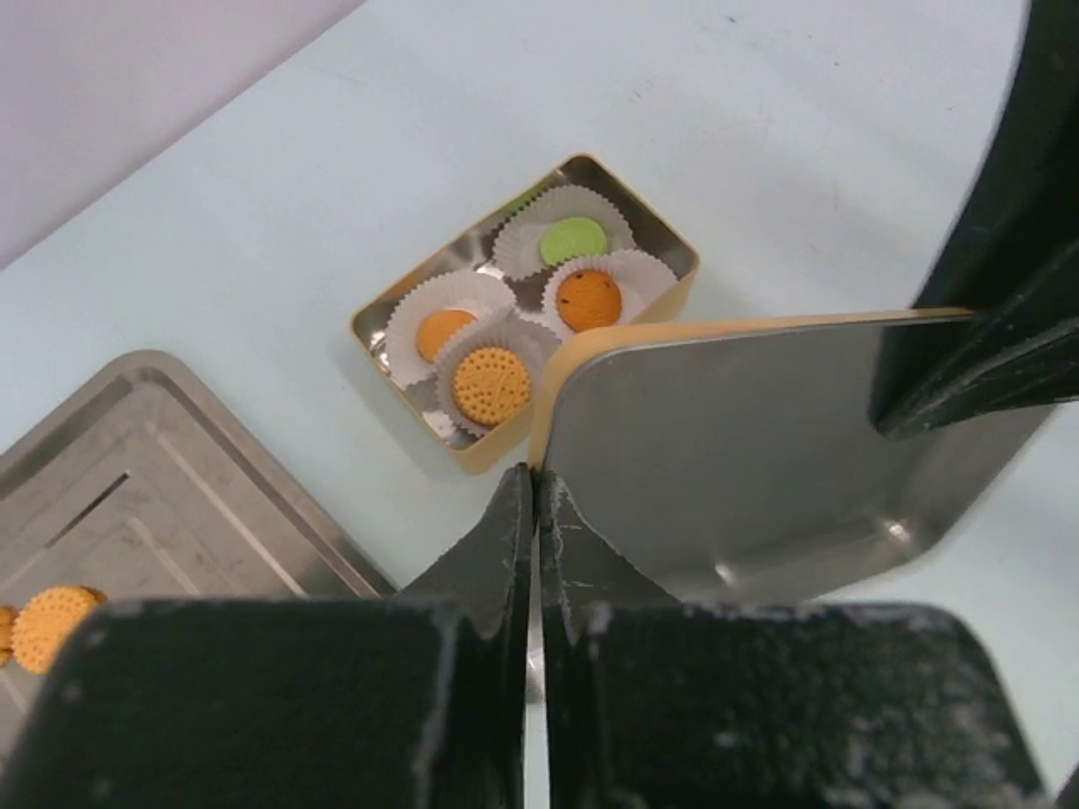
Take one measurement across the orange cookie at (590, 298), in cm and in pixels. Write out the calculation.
Actual span ≈ 4.3 cm
Edges: (556, 306), (619, 292)
Span in pixels = √((619 − 556)² + (306 − 292)²) = 65 px
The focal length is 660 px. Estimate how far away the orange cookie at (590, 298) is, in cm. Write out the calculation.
Distance from the camera = focal length × actual span ÷ span in pixels = 660 × 4.3 ÷ 65 = 43.7 cm
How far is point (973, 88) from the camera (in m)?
0.48
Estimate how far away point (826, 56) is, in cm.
50.0
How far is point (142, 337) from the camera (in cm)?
44.9
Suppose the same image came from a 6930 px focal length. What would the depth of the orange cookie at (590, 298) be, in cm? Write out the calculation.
Distance from the camera = focal length × actual span ÷ span in pixels = 6930 × 4.3 ÷ 65 = 458.4 cm
